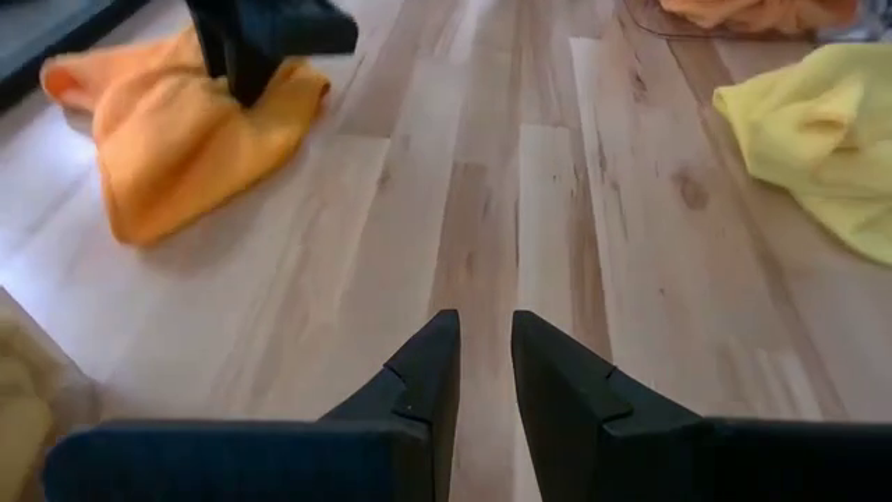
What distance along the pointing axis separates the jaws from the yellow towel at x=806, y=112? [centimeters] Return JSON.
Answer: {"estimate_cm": 13.9}
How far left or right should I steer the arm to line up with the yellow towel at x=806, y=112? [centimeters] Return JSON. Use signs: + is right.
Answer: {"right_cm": 16.8}
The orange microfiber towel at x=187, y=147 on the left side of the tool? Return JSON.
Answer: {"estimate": true}
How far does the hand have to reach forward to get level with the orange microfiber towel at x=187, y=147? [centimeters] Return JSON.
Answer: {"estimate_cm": 16.6}
